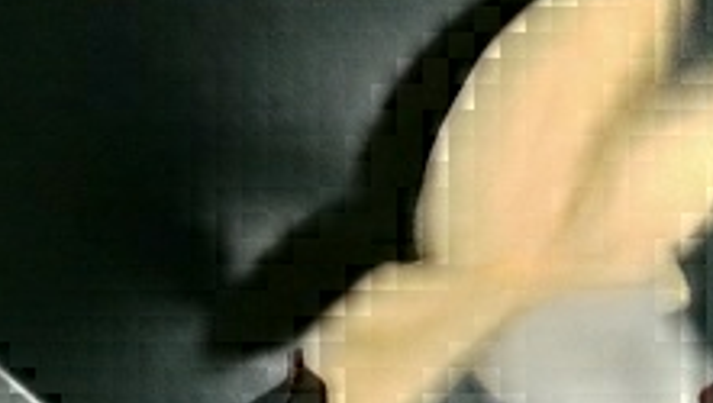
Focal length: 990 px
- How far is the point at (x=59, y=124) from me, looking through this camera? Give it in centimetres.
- About 24 centimetres.
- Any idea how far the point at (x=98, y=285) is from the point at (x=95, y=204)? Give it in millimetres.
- About 20 millimetres.
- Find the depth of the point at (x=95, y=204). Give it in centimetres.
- About 24 centimetres.
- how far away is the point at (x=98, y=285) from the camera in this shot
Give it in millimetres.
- About 241 millimetres.
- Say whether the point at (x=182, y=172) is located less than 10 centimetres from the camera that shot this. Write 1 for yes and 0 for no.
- 0
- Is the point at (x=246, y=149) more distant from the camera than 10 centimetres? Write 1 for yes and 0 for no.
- 1
